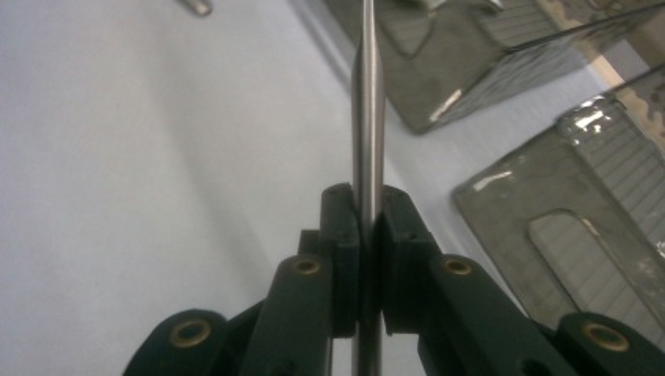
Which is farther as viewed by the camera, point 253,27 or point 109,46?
point 253,27

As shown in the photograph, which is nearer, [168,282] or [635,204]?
[168,282]

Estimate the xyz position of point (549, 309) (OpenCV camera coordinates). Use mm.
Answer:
(113, 63, 176)

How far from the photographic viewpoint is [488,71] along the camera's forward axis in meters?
0.166

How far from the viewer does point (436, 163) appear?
0.215 meters

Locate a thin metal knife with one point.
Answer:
(367,110)

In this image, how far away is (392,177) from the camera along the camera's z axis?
7.87 inches

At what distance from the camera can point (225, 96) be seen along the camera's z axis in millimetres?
183

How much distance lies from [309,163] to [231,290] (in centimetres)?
7.6

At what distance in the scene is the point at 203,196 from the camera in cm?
15.7

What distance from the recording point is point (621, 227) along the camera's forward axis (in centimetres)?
13.5

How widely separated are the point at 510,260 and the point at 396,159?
85 mm

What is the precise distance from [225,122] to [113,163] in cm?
5.4

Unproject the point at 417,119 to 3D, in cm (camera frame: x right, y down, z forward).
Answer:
(5.2, -4.2, 20.8)

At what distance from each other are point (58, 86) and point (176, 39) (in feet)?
0.202

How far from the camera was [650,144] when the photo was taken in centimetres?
31.5

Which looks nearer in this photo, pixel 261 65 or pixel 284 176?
pixel 284 176

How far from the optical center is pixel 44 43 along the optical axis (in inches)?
6.32
